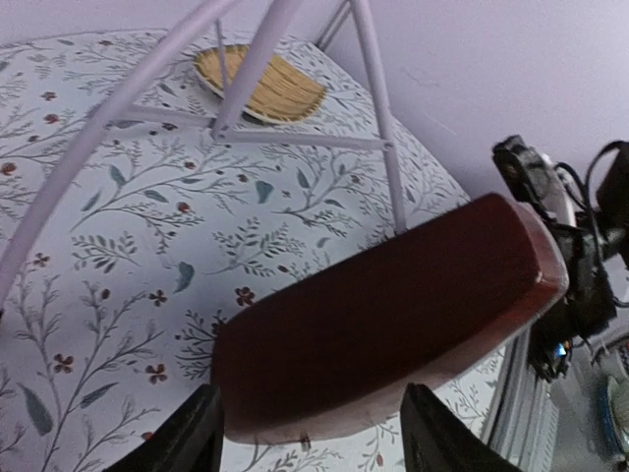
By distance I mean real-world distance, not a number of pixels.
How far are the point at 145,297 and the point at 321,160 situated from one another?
281 mm

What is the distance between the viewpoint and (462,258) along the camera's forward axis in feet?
0.346

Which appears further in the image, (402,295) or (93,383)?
(93,383)

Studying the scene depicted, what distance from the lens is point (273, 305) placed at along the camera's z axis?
166mm

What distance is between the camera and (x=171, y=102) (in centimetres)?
34.2

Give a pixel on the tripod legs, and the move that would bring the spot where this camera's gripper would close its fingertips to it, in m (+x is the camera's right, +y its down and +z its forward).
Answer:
(296, 138), offset (-0.013, -0.131, 0.181)

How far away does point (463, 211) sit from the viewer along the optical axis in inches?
4.39

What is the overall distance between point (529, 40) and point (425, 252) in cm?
66.3

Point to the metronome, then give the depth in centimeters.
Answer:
(383, 315), 12.0 centimeters

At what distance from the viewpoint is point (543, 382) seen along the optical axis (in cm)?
40.5

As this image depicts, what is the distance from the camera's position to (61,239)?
0.199m

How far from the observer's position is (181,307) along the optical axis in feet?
0.734

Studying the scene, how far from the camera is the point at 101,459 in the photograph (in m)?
0.137

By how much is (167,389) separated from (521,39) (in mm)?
768

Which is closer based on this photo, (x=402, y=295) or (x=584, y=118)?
(x=402, y=295)

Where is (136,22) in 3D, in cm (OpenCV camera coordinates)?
(-26.3, -31.4, 38.6)

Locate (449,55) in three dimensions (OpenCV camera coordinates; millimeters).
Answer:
(293, -375, 604)

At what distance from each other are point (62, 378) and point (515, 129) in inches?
30.62

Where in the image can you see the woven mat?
(260, 83)

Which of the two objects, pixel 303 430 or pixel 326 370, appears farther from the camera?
pixel 303 430
